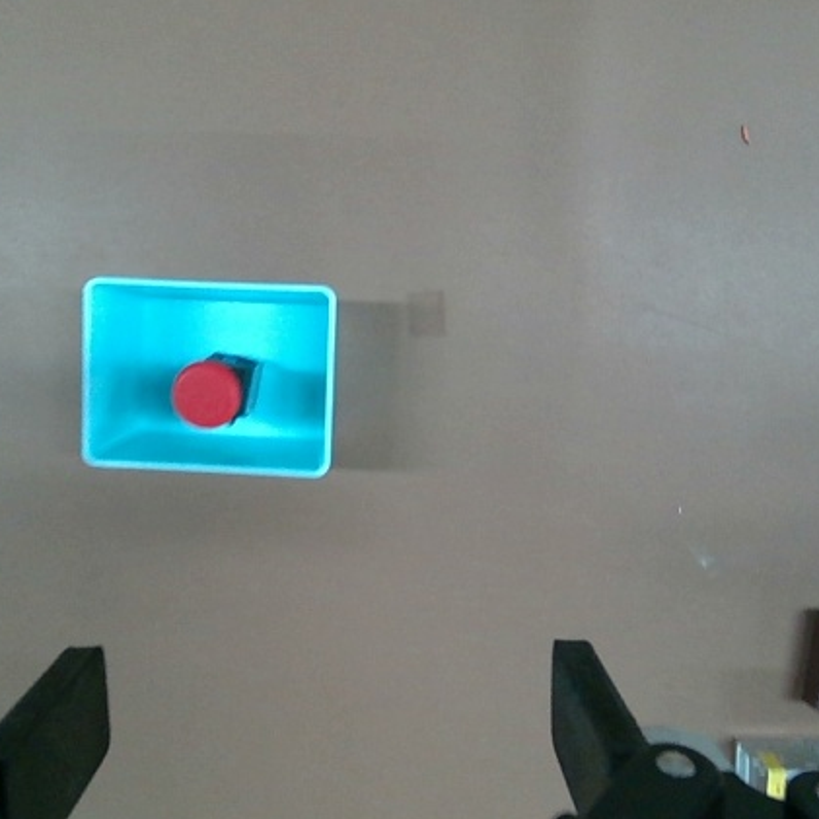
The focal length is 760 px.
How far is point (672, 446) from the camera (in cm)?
49.1
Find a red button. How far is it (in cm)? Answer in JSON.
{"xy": [209, 395], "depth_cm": 42.5}
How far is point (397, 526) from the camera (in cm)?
50.5
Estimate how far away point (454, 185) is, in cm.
48.0
